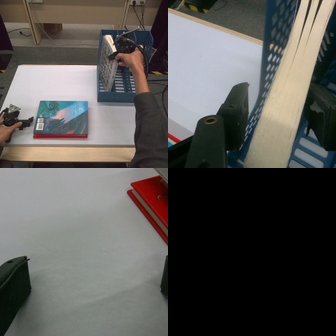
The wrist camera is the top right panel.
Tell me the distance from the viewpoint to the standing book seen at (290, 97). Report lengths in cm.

The depth is 8.0 centimetres.

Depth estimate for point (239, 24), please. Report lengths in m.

About 1.329 metres.

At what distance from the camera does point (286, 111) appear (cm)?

Approximately 7.8 centimetres.

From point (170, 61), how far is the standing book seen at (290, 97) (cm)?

Around 44.2 centimetres, point to point.

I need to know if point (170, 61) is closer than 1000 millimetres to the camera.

Yes

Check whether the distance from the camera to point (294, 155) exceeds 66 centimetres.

No

